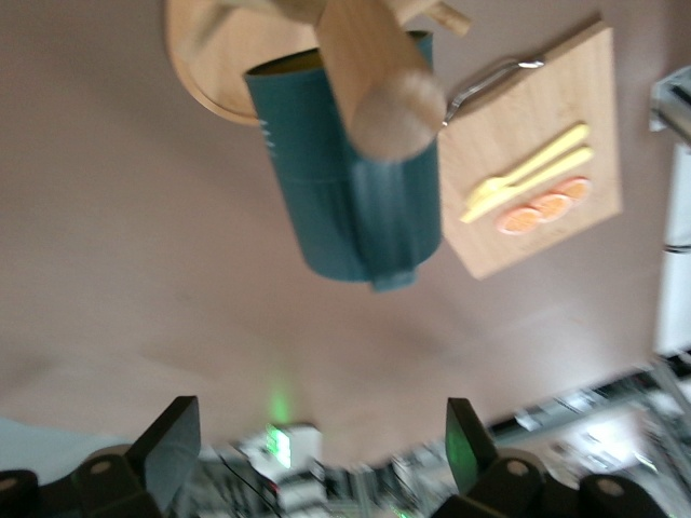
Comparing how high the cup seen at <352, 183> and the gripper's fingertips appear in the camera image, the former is higher.
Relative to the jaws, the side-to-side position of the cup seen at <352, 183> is 0.01 metres to the right.
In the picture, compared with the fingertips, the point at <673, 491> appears lower.
